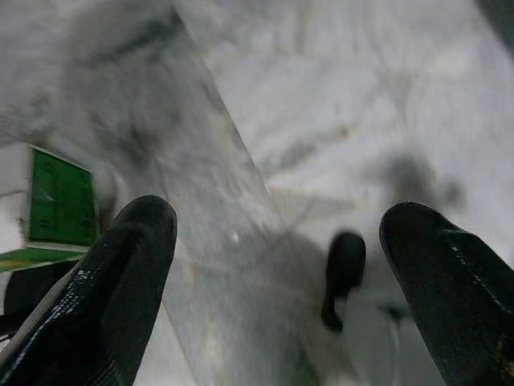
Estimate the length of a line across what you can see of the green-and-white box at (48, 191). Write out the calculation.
Physical size ≈ 23.4 cm
Endpoints: (48, 153), (48, 263)
Apparent size = 263 - 153 = 110 px
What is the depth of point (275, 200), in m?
0.689
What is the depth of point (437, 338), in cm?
7.5
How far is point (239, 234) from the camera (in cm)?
69.3
